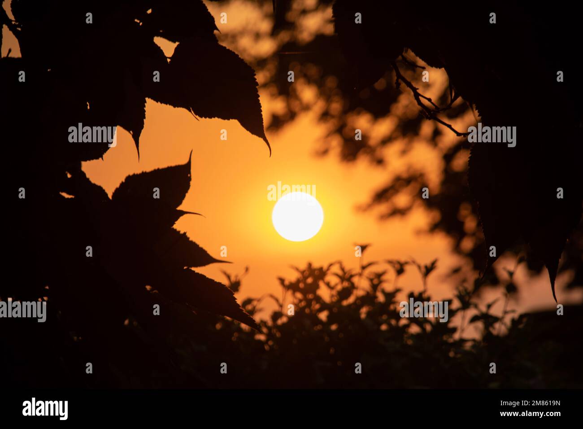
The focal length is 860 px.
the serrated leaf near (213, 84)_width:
58 mm
